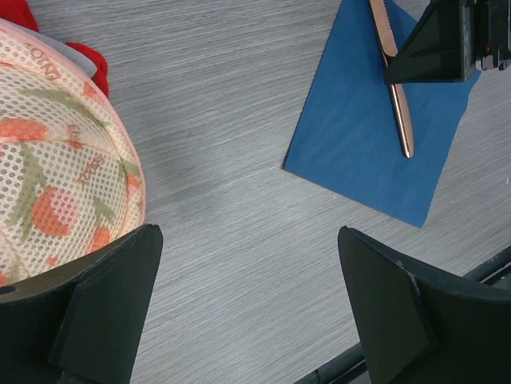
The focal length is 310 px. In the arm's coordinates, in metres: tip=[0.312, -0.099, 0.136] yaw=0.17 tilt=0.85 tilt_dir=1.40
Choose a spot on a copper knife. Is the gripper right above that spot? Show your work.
Copper knife: at (396, 97)
Going straight down, the gripper lands at: (197, 202)
Gap right in the picture ≈ 0.206 m
Gap up in the picture ≈ 0.103 m
Picture right, in the arm's axes = (cos(yaw), sin(yaw)) = (cos(0.17), sin(0.17)) = (0.986, 0.169)
Picture up, in the arm's axes = (-sin(yaw), cos(yaw)) = (-0.169, 0.986)
Move = gap right * picture right + gap up * picture up = 0.206 * (0.986, 0.169) + 0.103 * (-0.169, 0.986) = (0.186, 0.136) m
Target = tip + move = (0.312, -0.099) + (0.186, 0.136) = (0.498, 0.037) m
Length of the move = sqrt(0.186^2 + 0.136^2) = 0.230 m
Lined up (within 0.02 m)? 0.230 >= 0.02, so no
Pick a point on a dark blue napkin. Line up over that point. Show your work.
Dark blue napkin: at (358, 151)
Going straight down, the gripper lands at: (197, 202)
Gap right in the picture ≈ 0.166 m
Gap up in the picture ≈ 0.046 m
Picture right, in the arm's axes = (cos(yaw), sin(yaw)) = (cos(0.17), sin(0.17)) = (0.986, 0.169)
Picture up, in the arm's axes = (-sin(yaw), cos(yaw)) = (-0.169, 0.986)
Move = gap right * picture right + gap up * picture up = 0.166 * (0.986, 0.169) + 0.046 * (-0.169, 0.986) = (0.156, 0.073) m
Target = tip + move = (0.312, -0.099) + (0.156, 0.073) = (0.468, -0.026) m
Length of the move = sqrt(0.156^2 + 0.073^2) = 0.172 m
Lined up before the move (within 0.02 m)? 0.172 >= 0.02, so no
